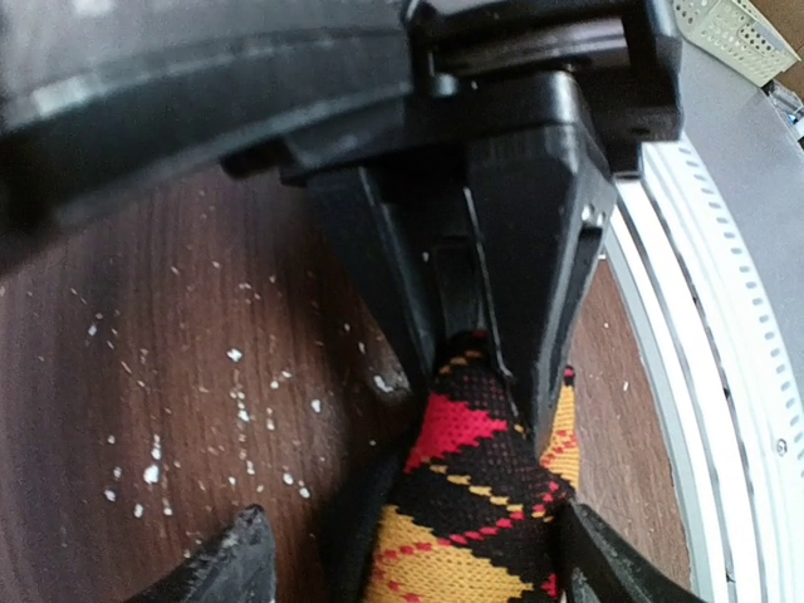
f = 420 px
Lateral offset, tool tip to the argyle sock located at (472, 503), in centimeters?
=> Close to 1.1 centimeters right.
